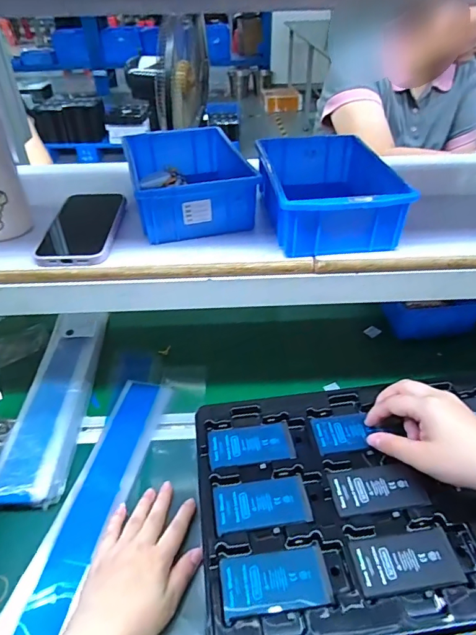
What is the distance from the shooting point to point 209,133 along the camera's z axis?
1.924 ft

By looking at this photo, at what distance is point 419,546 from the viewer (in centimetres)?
36.2

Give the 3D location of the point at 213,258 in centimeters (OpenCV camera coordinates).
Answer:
(-2.8, -6.7, 49.3)

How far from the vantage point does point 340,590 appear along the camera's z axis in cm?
33.9

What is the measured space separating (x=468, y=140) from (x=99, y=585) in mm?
1153

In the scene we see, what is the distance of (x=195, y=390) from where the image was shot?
0.610 meters

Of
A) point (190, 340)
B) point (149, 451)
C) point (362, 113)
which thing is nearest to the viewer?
point (149, 451)

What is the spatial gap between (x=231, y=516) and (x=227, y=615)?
74mm

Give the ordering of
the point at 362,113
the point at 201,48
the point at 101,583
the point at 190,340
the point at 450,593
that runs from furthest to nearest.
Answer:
the point at 201,48 > the point at 362,113 > the point at 190,340 > the point at 101,583 > the point at 450,593

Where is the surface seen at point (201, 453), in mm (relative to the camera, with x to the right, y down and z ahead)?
(-37, 136, 434)

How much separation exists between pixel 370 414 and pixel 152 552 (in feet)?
0.829

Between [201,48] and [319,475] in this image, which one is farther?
[201,48]

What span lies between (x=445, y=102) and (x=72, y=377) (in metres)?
1.027

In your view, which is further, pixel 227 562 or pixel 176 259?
pixel 176 259

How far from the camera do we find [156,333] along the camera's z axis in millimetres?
695

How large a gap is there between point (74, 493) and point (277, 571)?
0.265 meters

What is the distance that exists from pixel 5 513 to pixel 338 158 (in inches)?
22.99

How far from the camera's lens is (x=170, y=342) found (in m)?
0.681

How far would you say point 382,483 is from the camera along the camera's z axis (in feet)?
1.320

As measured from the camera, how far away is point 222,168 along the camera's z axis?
615mm

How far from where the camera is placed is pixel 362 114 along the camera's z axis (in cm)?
95.7

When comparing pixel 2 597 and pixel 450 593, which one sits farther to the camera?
pixel 2 597

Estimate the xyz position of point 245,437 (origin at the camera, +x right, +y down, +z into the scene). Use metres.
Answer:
(0.007, 0.123, 0.443)
